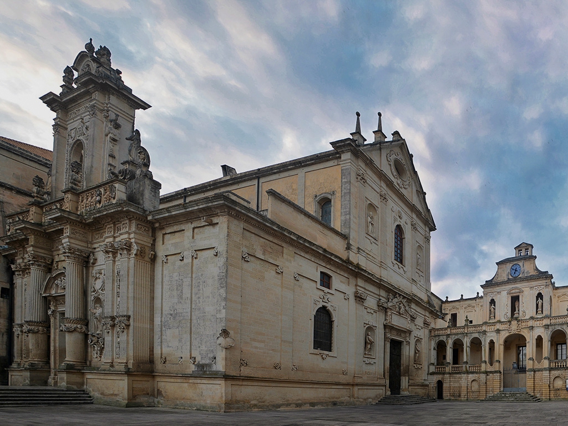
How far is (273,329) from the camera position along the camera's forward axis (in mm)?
19597

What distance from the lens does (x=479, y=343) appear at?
5590cm

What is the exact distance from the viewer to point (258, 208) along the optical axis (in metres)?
28.3

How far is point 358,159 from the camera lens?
2702cm

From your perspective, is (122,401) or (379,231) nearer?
(122,401)

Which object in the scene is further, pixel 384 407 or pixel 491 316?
pixel 491 316

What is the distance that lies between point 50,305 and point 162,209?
7064 millimetres

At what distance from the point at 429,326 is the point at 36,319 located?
25133mm

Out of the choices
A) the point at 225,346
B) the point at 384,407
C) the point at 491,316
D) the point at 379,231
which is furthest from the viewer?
the point at 491,316

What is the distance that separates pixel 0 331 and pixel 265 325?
12.9 meters

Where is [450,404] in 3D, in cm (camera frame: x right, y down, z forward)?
(1028, 1182, 3190)

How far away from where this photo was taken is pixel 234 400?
55.6ft

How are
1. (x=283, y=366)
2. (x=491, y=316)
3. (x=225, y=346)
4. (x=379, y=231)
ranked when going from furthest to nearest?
(x=491, y=316) → (x=379, y=231) → (x=283, y=366) → (x=225, y=346)

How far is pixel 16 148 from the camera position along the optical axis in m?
27.8

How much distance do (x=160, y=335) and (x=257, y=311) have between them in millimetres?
3473

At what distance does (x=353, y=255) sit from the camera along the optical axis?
26.3 meters

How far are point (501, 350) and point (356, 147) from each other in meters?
34.6

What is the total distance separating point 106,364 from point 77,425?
7320 mm

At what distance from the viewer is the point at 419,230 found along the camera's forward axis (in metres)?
36.3

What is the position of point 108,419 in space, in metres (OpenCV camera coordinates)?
(-4.33, 5.10, 13.14)

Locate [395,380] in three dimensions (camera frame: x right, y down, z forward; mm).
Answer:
(6526, 9791, 30327)

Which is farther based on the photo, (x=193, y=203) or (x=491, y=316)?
(x=491, y=316)

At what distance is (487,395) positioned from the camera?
160 ft
